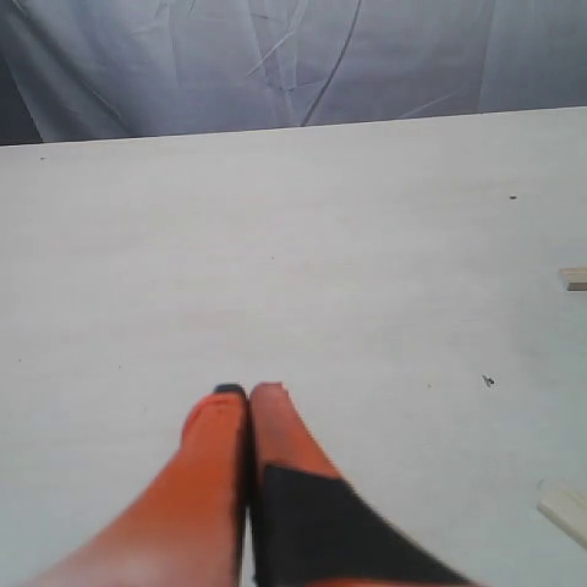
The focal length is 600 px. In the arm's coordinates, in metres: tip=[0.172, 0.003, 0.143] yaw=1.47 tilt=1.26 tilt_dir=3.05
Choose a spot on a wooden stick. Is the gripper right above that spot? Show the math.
Wooden stick: at (568, 508)
Going straight down, the gripper lands: below the picture
Gap right in the picture ≈ 0.145 m
Gap up in the picture ≈ 0.078 m
Picture right, in the arm's axes = (cos(yaw), sin(yaw)) = (cos(1.47), sin(1.47)) = (0.101, 0.995)
Picture up, in the arm's axes = (-sin(yaw), cos(yaw)) = (-0.995, 0.101)
Move = gap right × picture right + gap up × picture up = 0.145 × (0.101, 0.995) + 0.078 × (-0.995, 0.101) = (-0.063, 0.152) m
Target = tip + move = (0.172, 0.003) + (-0.063, 0.152) = (0.109, 0.155) m
Length of the move = √((-0.063)² + 0.152²) = 0.165 m
Lined up (within 0.02 m)? 0.165 ≥ 0.02, so no
